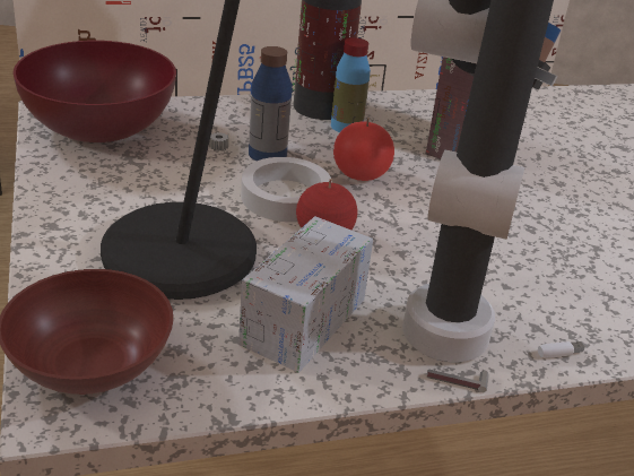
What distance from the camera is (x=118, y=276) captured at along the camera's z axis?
759 millimetres

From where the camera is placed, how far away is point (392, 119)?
116.6 cm

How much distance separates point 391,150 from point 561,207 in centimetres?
21.0

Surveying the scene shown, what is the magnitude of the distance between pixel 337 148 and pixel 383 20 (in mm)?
542

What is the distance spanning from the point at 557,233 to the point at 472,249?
28.3cm

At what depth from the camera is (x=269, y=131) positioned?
39.89 inches

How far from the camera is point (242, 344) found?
762 mm

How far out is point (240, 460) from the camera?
1726 millimetres

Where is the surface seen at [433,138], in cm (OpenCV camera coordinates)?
(14.5, -12.4, 107.5)

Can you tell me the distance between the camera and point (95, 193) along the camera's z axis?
94.8 cm

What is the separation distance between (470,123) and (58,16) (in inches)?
33.72

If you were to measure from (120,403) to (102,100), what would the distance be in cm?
53.4

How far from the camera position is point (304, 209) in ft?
2.892

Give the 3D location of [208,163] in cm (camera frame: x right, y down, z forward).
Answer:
(-12.8, -8.8, 102.5)

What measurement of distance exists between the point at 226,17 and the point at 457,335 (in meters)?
0.331

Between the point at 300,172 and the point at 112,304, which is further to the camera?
the point at 300,172

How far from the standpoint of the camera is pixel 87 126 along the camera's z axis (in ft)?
3.209

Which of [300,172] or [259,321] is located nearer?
[259,321]

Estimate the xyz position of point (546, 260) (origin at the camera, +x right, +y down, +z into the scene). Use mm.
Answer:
(243, 24, 918)

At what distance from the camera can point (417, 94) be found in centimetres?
124.1
